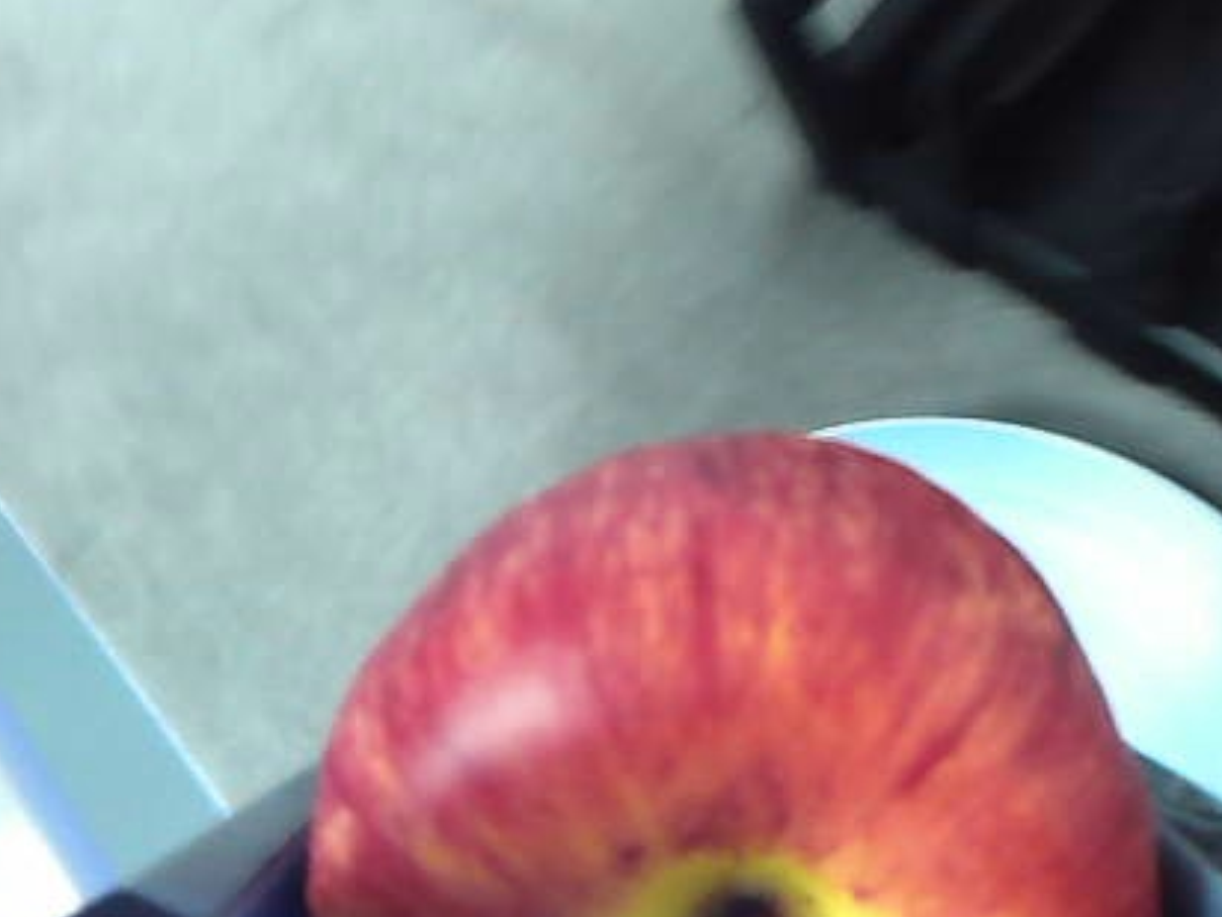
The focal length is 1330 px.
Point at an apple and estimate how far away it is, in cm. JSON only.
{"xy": [737, 829], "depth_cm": 9.4}
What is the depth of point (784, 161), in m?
0.376
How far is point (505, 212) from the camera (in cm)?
40.2
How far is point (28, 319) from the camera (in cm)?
45.3
